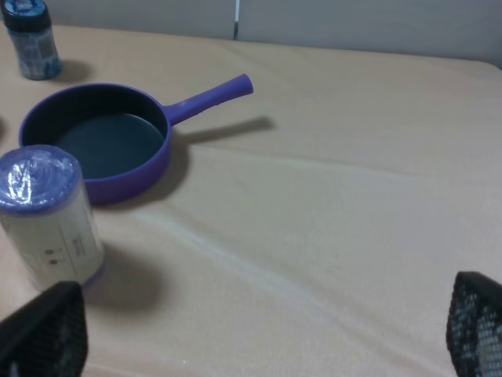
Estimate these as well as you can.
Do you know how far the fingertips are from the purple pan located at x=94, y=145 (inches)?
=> 16.6 in
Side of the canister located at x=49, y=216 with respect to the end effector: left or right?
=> Left
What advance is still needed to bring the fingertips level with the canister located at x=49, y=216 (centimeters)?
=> 18.7 cm
